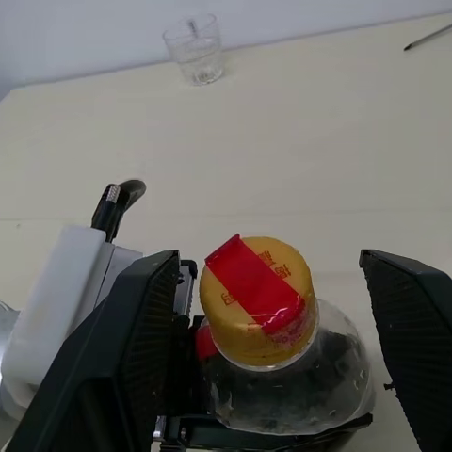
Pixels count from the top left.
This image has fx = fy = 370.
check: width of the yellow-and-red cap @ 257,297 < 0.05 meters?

Yes.

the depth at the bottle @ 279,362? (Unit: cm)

9.8 centimeters.

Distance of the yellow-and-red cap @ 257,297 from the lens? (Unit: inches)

3.5 inches.

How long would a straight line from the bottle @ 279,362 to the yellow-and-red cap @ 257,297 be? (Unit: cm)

2.2 centimeters.

